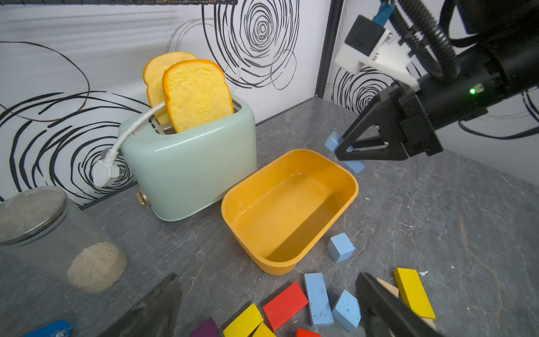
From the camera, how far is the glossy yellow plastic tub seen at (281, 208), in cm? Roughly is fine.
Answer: 39 centimeters
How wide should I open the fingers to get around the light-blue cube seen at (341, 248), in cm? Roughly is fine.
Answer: 4 centimeters
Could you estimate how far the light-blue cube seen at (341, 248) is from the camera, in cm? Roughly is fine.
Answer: 31 centimeters
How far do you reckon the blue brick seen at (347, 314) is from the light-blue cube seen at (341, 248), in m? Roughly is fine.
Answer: 0.08 meters
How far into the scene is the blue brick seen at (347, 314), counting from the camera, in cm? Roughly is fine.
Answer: 25 centimeters
